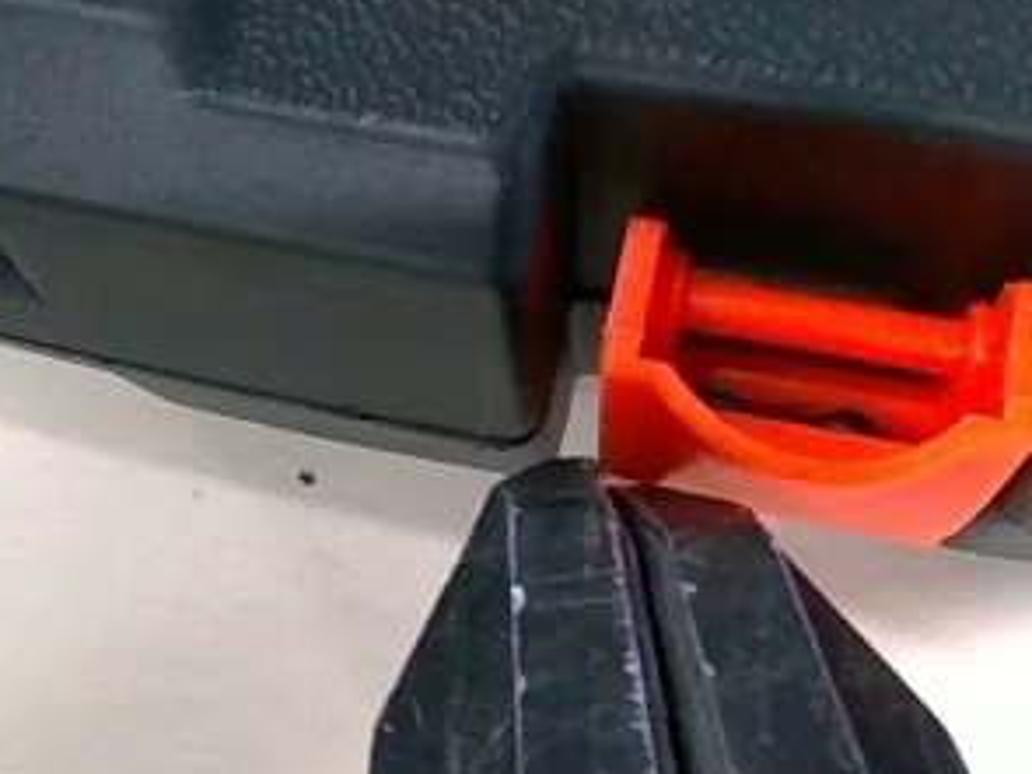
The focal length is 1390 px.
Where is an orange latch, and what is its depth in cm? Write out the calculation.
Pixel: (844, 411)
Endpoints: (801, 515), (837, 298)
Size in the image = √((837 − 801)² + (515 − 298)²) = 220 px
Real size ≈ 1.3 cm
Distance = focal length × real size ÷ size in the image = 1390 × 1.3 ÷ 220 = 8.2 cm
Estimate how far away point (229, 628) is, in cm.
14.3
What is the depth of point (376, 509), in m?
0.14
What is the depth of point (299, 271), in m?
0.08
